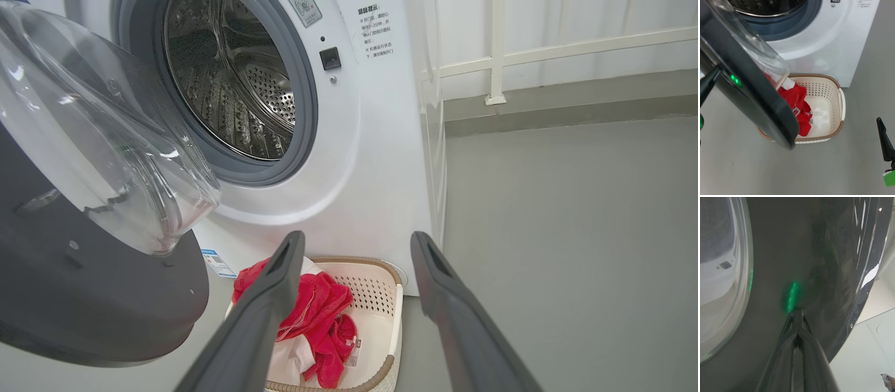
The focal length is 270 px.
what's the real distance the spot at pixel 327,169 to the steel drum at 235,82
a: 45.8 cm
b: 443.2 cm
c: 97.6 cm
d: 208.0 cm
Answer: a
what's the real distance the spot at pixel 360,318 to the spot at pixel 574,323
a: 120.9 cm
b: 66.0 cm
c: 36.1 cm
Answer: c
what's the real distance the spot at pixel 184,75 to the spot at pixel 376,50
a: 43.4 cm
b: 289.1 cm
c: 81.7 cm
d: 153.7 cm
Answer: a
